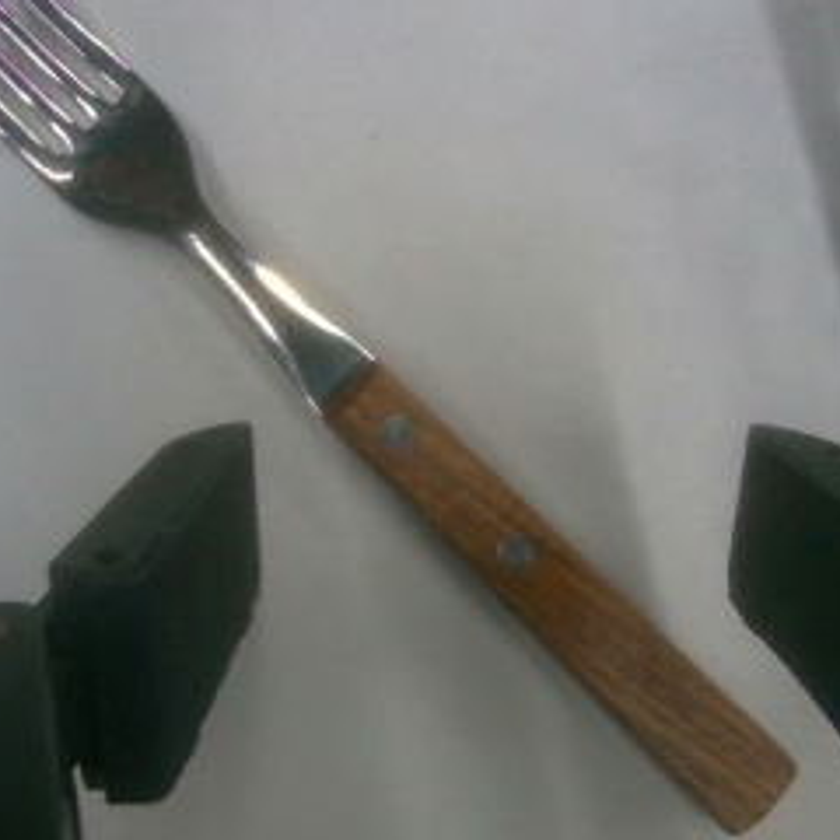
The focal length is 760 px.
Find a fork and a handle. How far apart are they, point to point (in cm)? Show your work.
Fork: at (57, 96), depth: about 13.2 cm
Handle: at (708, 743), depth: about 12.4 cm
Offset in the image plane: about 15.6 cm
Depth offset = 13.2 - 12.4 = 0.8 cm
Straight-line distance = sqrt(offset in the image plane^2 + depth offset^2) = sqrt(15.6^2 + 0.8^2) = 15.6 cm
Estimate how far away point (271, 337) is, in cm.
12.8
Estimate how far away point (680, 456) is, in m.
0.135
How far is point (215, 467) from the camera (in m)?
0.084
